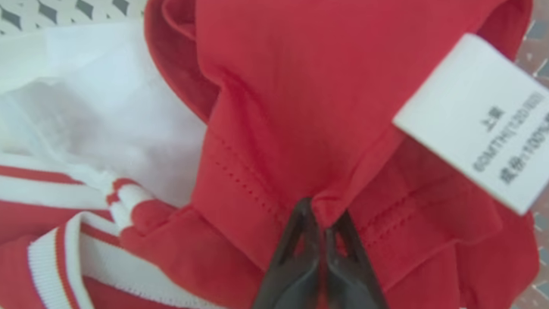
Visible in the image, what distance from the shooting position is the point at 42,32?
174 millimetres

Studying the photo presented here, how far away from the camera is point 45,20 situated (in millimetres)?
171

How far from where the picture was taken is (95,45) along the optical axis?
17.7 cm

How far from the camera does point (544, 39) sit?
11.4 centimetres

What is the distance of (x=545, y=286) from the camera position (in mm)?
118

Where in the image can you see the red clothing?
(287, 74)

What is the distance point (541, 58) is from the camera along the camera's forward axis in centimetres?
11.7
